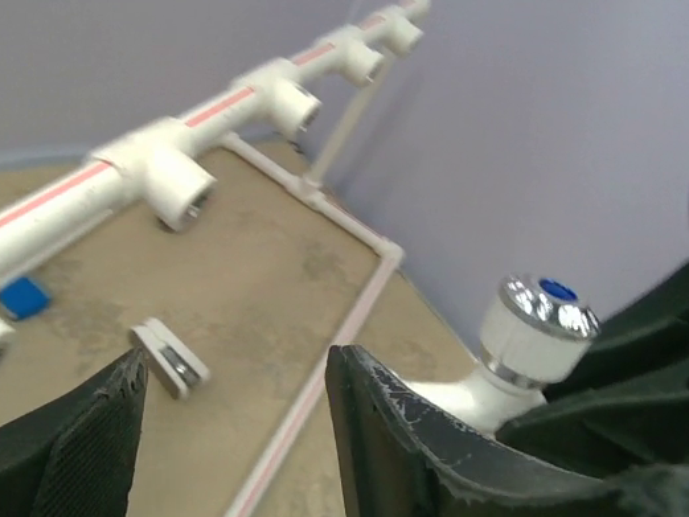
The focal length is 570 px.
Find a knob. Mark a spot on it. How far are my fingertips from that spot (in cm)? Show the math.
Where the fingertips would meet: at (249, 358), depth ≈ 14.8 cm
Knob: at (541, 323), depth ≈ 21.7 cm
Forward = object depth − fingertip depth = 21.7 − 14.8 = 6.9 cm
Right of the fingertips ≈ 10.8 cm
Down from the fingertips ≈ -0.2 cm
Total distance = √(forward² + right² + down²) = √(6.9² + 10.8² + (-0.2)²) = 12.8 cm
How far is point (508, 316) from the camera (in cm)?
22.5
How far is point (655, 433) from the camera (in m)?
0.228
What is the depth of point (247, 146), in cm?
101.1
